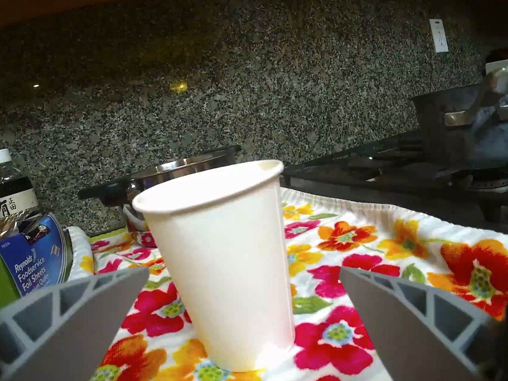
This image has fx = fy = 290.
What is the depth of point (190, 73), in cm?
61.4
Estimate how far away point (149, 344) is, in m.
0.203
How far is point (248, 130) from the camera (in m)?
0.672
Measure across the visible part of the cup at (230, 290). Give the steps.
True span ≈ 12.5 cm
Endpoints: (205, 170), (247, 370)
Span in pixels = sqrt((247 - 205)^2 + (370 - 170)^2) = 204 px
